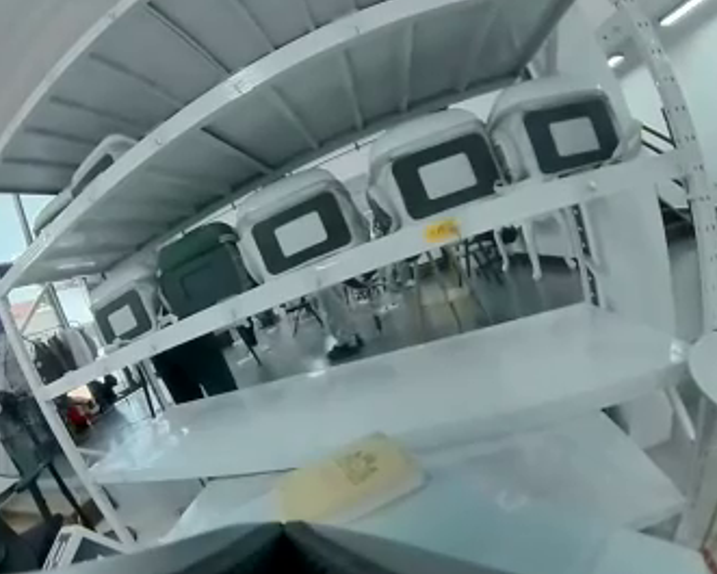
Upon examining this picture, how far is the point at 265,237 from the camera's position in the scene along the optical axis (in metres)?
0.835

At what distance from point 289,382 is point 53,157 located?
1.357m

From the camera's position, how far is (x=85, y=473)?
809mm

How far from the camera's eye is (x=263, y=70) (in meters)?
0.600

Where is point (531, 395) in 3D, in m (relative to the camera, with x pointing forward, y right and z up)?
(0.685, 0.393, -0.223)

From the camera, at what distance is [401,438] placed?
26.31 inches

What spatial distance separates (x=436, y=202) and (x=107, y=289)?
40.14 inches

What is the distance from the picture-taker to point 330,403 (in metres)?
0.938

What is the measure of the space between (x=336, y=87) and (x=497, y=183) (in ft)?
1.530

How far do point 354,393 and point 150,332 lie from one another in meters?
0.684

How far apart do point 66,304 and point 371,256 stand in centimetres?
515.5

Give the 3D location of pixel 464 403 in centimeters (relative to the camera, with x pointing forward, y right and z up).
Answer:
(73.0, 25.4, -26.1)

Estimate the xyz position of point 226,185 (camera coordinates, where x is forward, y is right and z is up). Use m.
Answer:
(1.163, -0.478, 0.399)

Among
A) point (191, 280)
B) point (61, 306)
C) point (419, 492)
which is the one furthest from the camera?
point (61, 306)

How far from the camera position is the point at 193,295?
2.916ft

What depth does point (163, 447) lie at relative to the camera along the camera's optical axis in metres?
0.908

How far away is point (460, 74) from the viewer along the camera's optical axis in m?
1.010

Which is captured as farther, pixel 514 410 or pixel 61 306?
pixel 61 306

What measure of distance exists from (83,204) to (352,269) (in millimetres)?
704

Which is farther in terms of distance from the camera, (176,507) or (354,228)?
(176,507)

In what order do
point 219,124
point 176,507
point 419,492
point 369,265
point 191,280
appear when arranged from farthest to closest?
point 176,507 → point 191,280 → point 219,124 → point 369,265 → point 419,492

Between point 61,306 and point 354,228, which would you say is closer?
point 354,228

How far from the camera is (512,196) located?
1.966ft
